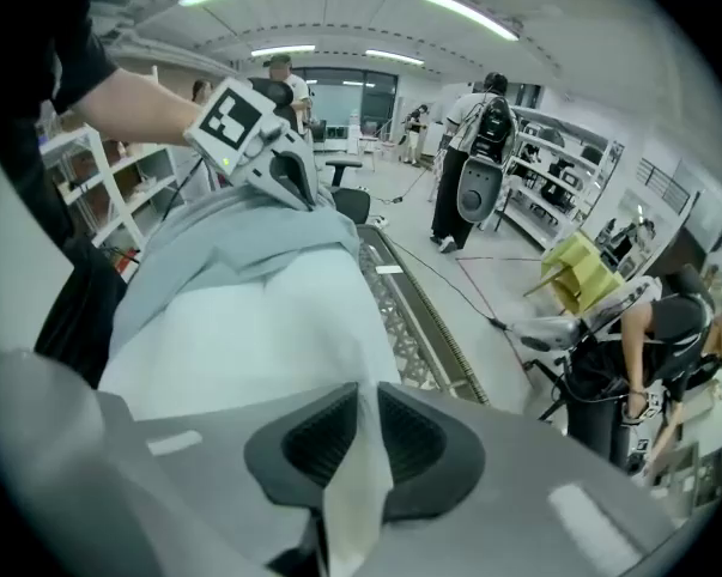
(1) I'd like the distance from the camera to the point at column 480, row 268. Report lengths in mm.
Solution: roughly 1532 millimetres
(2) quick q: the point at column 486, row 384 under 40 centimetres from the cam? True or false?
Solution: false
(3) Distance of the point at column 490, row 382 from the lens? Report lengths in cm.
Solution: roughly 85.2 centimetres
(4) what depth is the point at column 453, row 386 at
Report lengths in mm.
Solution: roughly 247 millimetres
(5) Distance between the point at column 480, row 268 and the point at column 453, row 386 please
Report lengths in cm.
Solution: roughly 166.5 centimetres
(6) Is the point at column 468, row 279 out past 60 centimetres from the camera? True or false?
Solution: true
